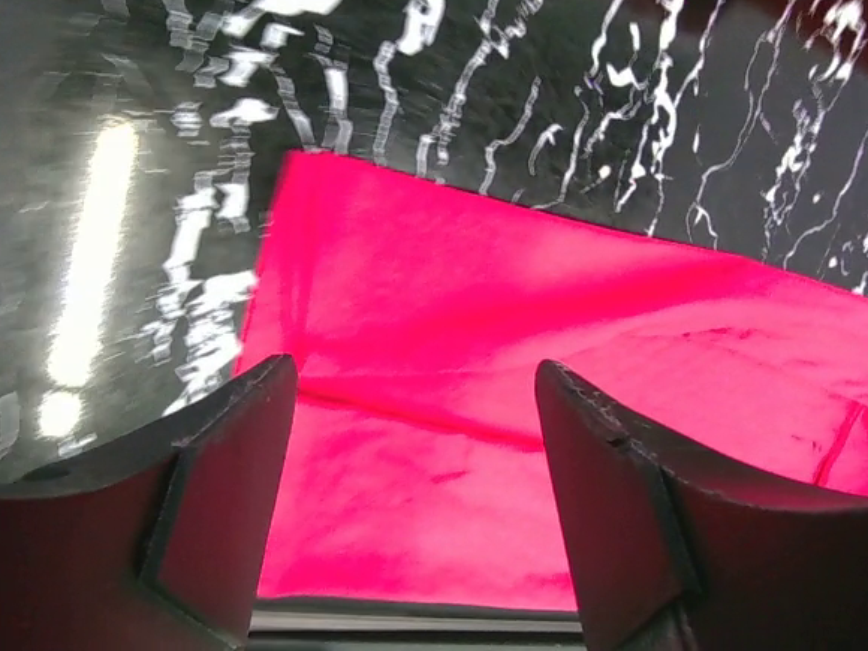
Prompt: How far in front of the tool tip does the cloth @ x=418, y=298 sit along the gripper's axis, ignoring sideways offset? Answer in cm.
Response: 10.8 centimetres

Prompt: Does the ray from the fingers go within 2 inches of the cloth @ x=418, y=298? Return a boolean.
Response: False

